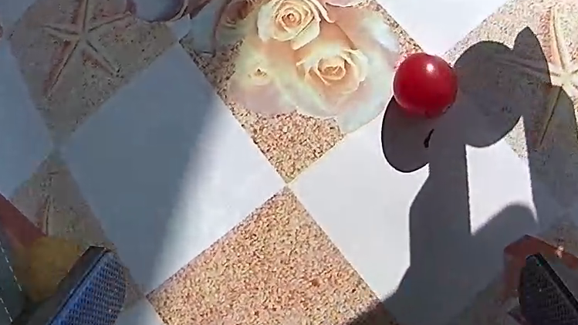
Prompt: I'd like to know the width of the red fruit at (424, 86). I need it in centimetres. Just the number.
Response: 1.9

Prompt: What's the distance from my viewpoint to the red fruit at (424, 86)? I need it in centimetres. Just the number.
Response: 13.8

